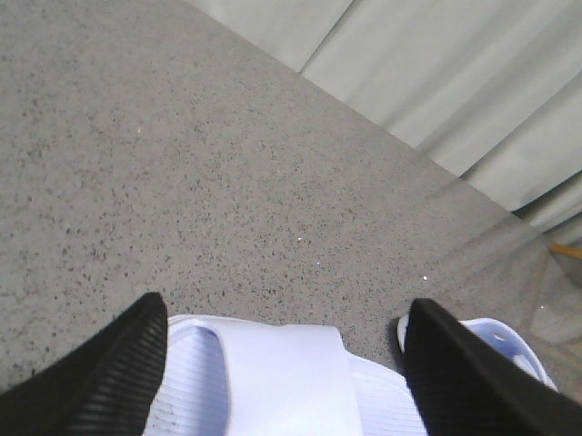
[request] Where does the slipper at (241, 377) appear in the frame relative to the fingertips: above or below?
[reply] Below.
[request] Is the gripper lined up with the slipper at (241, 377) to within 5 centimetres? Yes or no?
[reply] No.
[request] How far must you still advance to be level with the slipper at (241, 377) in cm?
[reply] 8.5 centimetres.
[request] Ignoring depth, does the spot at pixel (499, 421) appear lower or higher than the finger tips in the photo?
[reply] Lower.
